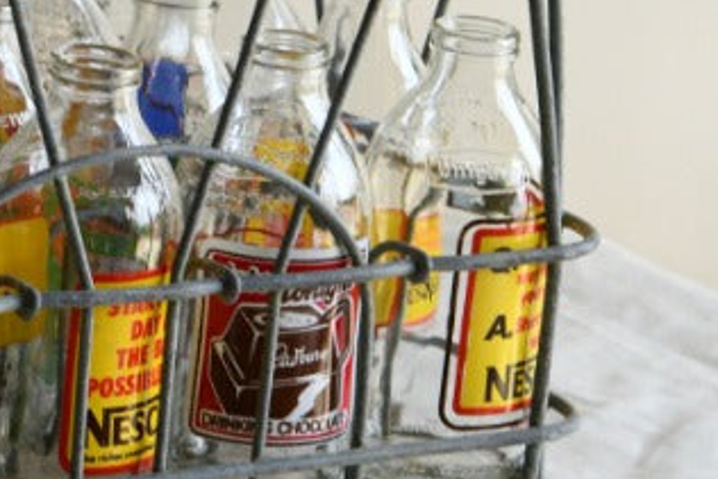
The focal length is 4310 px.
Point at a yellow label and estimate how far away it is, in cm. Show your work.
Position in the image: (496, 328)
Opposite edges: (480, 427), (512, 219)
Size in the image = √((512 − 480)² + (427 − 219)²) = 210 px
Real size ≈ 8.0 cm
Distance from the camera = focal length × real size ÷ size in the image = 4310 × 8.0 ÷ 210 = 164.2 cm
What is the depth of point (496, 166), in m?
1.66
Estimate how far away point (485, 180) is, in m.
1.66
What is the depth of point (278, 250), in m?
1.59
